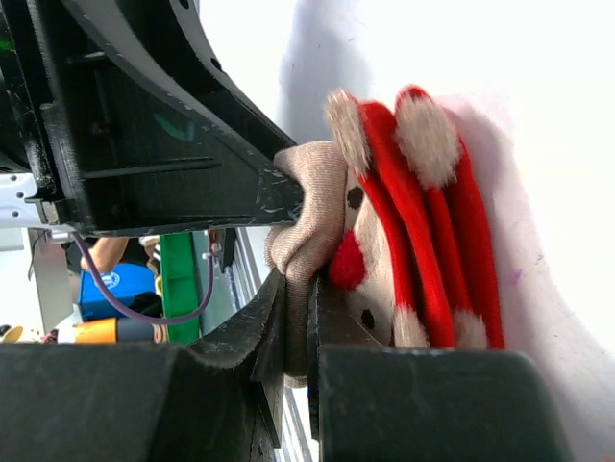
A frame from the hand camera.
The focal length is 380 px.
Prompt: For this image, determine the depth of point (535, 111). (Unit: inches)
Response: 3 in.

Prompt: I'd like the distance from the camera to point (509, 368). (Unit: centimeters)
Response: 3 cm.

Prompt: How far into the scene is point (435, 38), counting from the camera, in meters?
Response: 0.10 m.

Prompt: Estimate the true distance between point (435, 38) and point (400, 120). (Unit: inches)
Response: 1 in.

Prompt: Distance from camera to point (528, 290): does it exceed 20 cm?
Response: No.

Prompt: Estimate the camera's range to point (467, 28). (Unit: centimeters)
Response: 9 cm.

